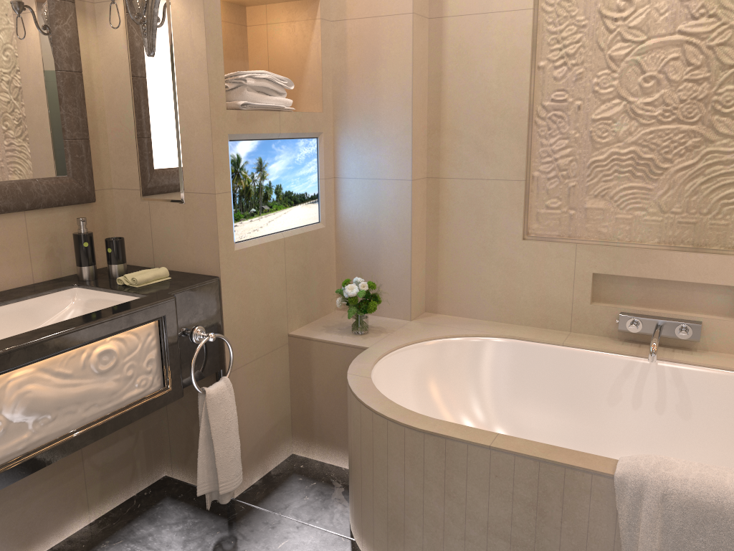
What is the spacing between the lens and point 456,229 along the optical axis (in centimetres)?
271

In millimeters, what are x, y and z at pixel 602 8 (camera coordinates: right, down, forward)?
(851, -963, 2298)

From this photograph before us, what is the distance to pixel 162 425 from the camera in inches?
97.9

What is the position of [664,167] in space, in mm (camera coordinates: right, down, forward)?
(1079, -391, 2302)

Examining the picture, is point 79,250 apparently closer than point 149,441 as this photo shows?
Yes

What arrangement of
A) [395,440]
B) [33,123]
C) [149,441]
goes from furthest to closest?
[149,441] > [33,123] > [395,440]

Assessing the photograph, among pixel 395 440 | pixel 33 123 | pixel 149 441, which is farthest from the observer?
pixel 149 441

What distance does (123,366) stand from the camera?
5.98 ft

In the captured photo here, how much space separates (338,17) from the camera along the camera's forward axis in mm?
2606

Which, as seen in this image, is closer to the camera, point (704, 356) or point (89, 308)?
point (89, 308)

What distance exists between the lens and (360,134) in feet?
8.74

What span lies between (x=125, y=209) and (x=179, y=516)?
113 centimetres

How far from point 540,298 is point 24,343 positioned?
1.87 metres

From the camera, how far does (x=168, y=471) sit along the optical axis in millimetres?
2525

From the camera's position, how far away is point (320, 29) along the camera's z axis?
8.44 ft

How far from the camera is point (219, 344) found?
221 centimetres

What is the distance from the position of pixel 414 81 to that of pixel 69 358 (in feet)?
5.34

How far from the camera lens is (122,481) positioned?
2349mm

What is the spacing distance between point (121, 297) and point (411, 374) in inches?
43.0

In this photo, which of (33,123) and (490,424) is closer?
(33,123)

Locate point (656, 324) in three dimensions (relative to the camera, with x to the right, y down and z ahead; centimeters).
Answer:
(108, 18, 237)

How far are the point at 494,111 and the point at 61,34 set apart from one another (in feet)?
5.18

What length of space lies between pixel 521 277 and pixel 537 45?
0.90 m
